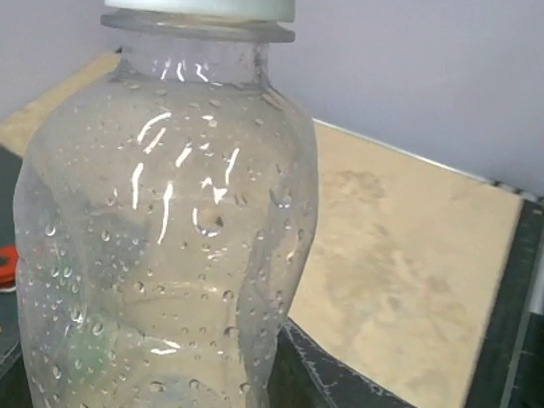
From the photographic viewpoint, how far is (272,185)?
8.8cm

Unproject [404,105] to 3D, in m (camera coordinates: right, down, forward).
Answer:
(0.192, -0.146, 0.894)

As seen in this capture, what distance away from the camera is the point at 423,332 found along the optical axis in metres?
0.643

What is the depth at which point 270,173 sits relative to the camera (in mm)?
88

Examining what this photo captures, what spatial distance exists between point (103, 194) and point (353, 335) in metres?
0.570

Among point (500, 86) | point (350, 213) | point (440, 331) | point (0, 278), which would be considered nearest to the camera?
point (0, 278)

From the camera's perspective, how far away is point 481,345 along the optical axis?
641 mm

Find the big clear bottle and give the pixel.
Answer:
(173,272)

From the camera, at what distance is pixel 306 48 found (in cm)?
90.9

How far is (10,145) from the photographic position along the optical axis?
775 millimetres

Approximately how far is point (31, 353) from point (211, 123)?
51 mm

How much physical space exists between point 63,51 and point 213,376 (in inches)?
35.36

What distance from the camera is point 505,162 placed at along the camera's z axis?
88.2cm

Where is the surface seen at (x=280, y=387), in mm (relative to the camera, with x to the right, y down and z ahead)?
(1, 35, 110)

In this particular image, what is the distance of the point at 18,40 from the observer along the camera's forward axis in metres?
0.788

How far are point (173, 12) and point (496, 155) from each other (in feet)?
2.841

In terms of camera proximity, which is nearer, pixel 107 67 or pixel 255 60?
pixel 255 60

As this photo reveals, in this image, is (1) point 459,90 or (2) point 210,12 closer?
(2) point 210,12
